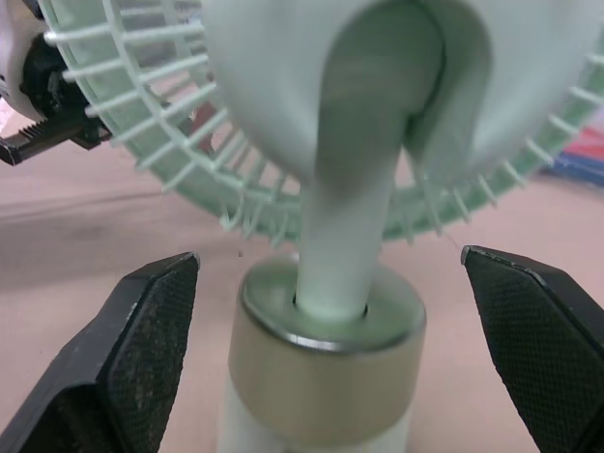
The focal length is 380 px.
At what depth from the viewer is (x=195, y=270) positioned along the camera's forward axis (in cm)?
9.2

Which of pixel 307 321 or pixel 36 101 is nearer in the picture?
pixel 307 321

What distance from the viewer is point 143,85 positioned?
0.086m

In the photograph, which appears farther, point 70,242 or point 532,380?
point 70,242

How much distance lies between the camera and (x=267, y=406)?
9.8 centimetres

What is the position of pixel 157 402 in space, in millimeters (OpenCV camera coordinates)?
(-27, 33, 70)

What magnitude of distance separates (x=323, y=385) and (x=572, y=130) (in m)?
0.088

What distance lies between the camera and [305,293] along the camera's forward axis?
9.3 cm

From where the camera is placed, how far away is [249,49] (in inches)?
2.36

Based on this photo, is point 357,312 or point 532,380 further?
point 357,312

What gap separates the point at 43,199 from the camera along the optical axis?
0.985 feet

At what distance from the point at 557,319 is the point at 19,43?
0.856 ft

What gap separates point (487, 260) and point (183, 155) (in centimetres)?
7.7

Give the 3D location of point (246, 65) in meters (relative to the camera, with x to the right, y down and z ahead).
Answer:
(-0.009, -0.026, 0.061)

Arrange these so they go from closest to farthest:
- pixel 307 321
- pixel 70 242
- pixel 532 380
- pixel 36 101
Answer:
pixel 532 380 → pixel 307 321 → pixel 36 101 → pixel 70 242

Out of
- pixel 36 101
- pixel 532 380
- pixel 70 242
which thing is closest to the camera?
pixel 532 380

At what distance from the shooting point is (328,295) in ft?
0.300

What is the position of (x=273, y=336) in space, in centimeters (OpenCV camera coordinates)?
(-0.7, 2.7, 9.2)

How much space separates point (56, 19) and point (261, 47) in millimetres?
53

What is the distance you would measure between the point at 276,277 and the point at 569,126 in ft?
0.274

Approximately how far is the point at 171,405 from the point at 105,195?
277mm

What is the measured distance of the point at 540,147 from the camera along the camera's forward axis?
97 millimetres

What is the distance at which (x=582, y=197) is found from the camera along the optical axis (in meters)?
0.352
